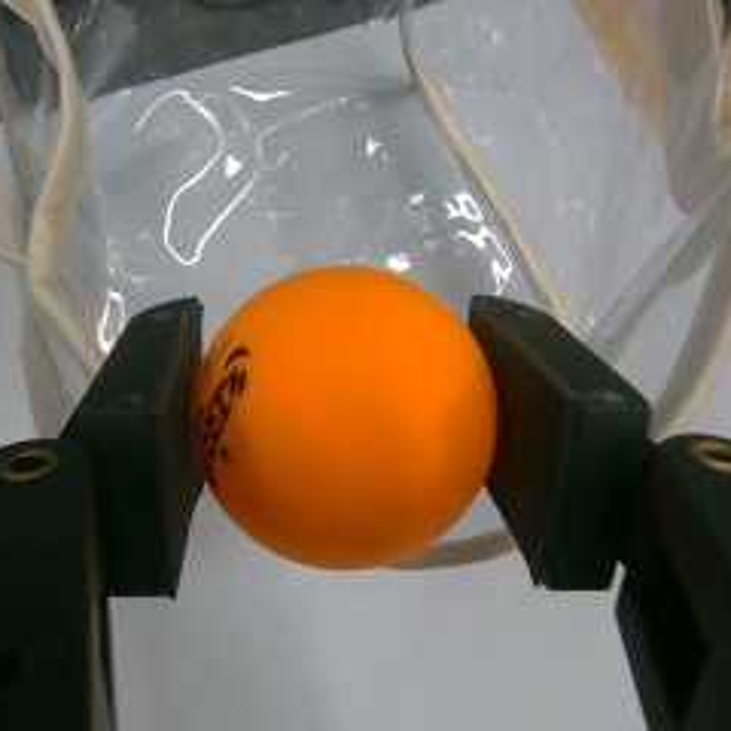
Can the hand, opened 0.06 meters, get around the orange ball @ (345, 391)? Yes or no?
Yes
